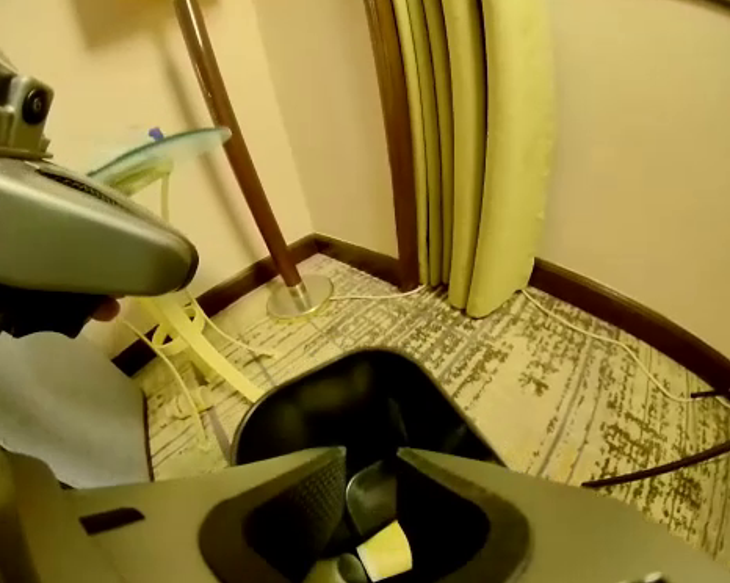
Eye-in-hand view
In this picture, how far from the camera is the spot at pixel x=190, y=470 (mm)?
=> 412 mm
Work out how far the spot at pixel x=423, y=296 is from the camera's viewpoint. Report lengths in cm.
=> 78.0 cm
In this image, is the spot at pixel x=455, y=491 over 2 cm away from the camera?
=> yes
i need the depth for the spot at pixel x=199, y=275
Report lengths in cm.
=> 87.2 cm
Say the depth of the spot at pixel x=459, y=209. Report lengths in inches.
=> 21.4 in
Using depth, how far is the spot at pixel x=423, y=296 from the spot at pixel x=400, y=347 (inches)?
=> 8.8 in
